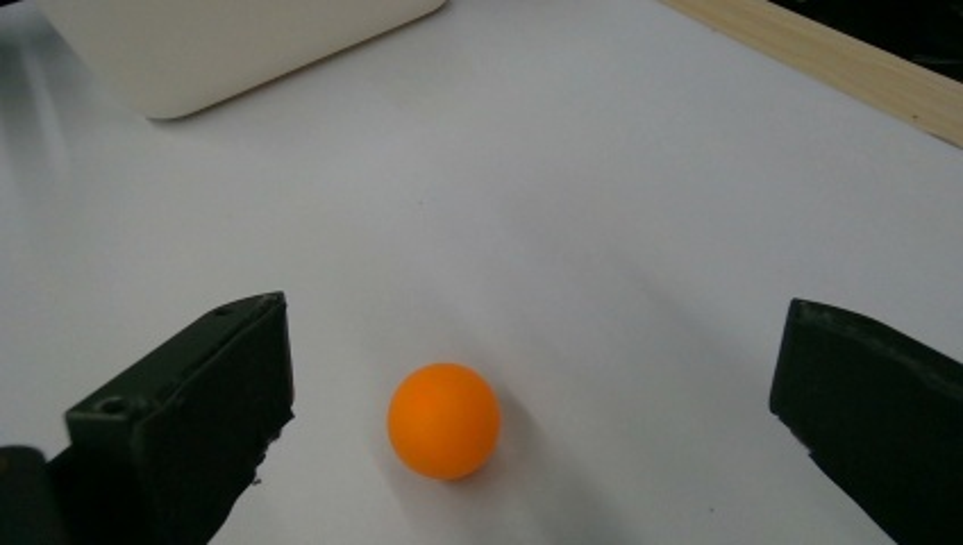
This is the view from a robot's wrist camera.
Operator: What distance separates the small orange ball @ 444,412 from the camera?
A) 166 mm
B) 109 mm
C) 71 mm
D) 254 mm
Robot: A
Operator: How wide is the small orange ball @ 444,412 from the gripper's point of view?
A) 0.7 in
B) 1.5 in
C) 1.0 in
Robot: B
